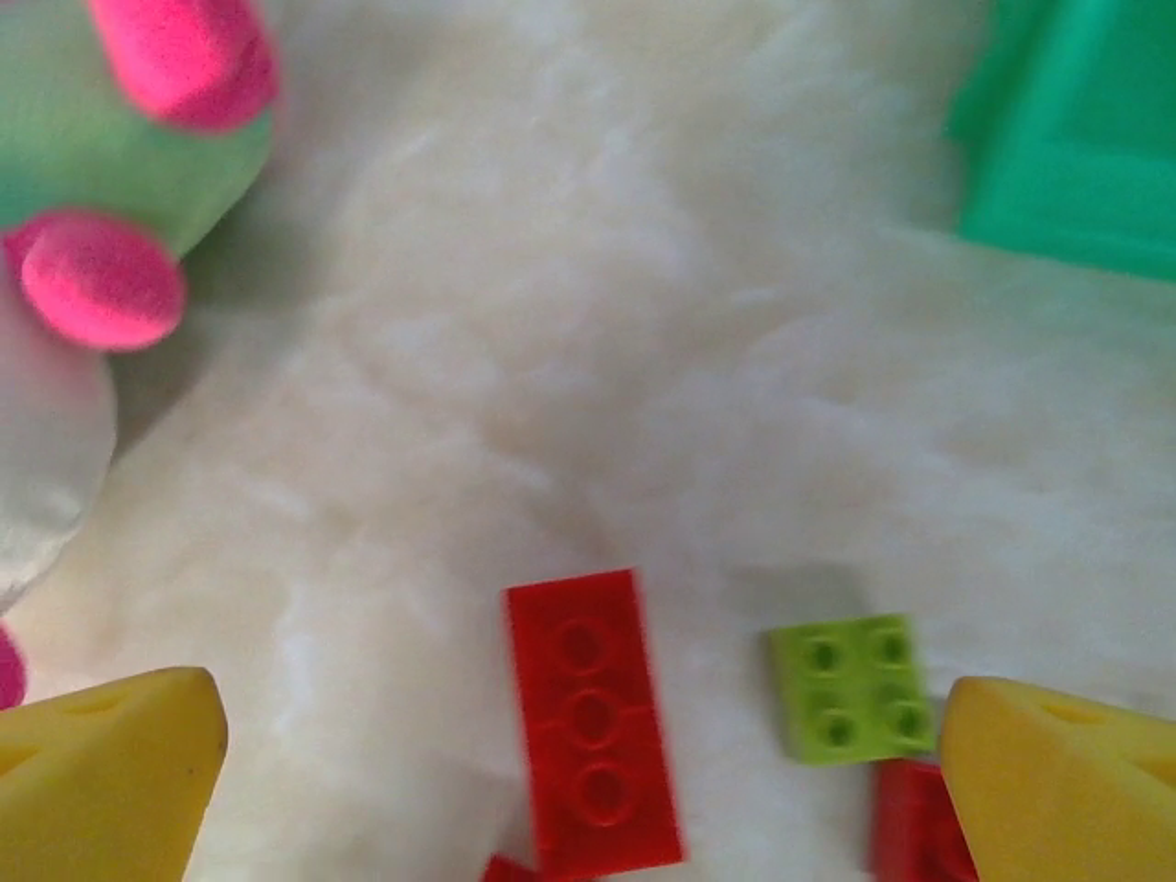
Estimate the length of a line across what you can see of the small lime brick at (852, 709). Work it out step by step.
True size ≈ 3.1 cm
Edges: (840, 620), (860, 761)
Apparent size = √((860 - 840)² + (761 - 620)²) = 142 px
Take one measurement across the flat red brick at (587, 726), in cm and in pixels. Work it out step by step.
True size ≈ 3.1 cm
Edges: (523, 738), (657, 714)
Apparent size = √((657 - 523)² + (738 - 714)²) = 136 px
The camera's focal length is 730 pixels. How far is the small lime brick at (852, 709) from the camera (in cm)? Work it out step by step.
Depth = focal length · true size / apparent size = 730 · 3.1 / 142 = 15.9 cm
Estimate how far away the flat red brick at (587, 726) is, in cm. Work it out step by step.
Depth = focal length · true size / apparent size = 730 · 3.1 / 136 = 16.6 cm
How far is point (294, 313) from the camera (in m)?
0.216
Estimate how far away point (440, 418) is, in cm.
20.6
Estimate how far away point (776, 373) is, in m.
0.209
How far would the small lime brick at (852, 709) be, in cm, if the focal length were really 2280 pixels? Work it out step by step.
Depth = focal length · true size / apparent size = 2280 · 3.1 / 142 = 49.8 cm
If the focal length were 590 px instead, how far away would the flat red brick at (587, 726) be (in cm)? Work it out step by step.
Depth = focal length · true size / apparent size = 590 · 3.1 / 136 = 13.4 cm
